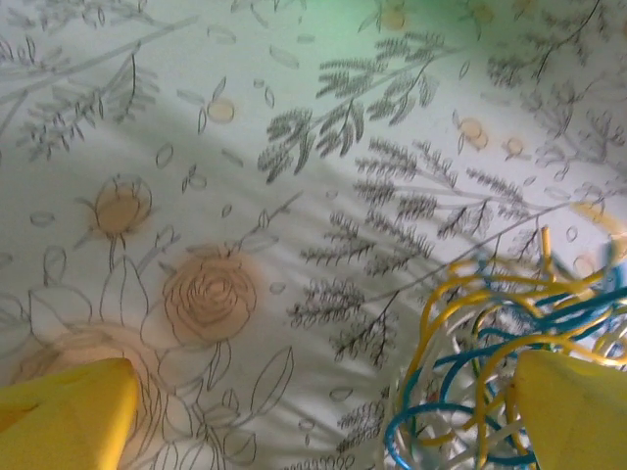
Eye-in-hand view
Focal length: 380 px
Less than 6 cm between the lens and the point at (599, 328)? No
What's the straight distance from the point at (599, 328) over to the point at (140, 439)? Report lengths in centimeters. About 15.4 cm.
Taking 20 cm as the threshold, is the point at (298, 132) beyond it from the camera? No
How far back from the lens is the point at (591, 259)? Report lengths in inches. Close to 5.8 in.
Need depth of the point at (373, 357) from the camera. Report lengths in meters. The point at (373, 357) sits about 0.118 m away.
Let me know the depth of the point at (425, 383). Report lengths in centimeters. Close to 11.9 cm.
